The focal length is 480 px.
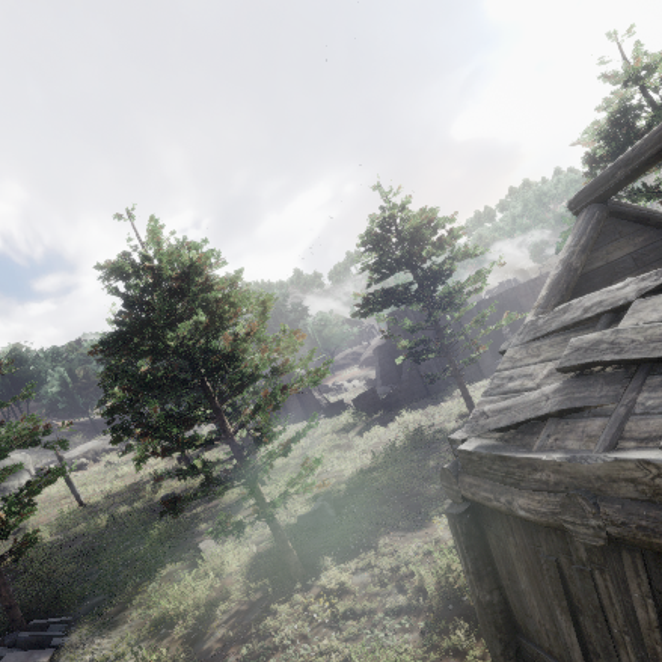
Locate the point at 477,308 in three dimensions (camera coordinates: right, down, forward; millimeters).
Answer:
(11966, -1559, 41476)

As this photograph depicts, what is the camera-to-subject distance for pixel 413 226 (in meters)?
22.4

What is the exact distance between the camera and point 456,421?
22.7 metres

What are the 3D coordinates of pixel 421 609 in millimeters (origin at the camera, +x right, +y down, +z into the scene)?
(1749, 5476, 8970)

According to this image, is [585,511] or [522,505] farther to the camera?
[522,505]

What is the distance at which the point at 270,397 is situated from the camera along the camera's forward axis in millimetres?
10167

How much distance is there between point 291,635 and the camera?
9059mm

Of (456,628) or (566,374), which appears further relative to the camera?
(456,628)

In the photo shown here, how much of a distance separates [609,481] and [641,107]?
15971 mm

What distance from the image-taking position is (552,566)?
5.40 metres

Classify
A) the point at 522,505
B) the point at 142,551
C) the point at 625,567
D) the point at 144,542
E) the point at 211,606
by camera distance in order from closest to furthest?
the point at 625,567
the point at 522,505
the point at 211,606
the point at 142,551
the point at 144,542

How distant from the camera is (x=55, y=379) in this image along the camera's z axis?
6479cm

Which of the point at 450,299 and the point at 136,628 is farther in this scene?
the point at 450,299

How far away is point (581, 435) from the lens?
4.99 metres

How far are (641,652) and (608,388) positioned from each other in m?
2.59

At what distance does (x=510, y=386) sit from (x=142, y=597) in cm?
1244

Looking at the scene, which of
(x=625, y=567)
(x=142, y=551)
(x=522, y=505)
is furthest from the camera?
(x=142, y=551)

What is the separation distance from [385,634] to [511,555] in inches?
149

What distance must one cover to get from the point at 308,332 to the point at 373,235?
40.8 meters

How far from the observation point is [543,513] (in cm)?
513

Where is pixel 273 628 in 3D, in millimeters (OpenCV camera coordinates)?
(-1240, 6389, 9596)

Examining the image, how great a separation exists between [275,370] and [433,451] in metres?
9.46

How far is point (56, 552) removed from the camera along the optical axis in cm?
2004
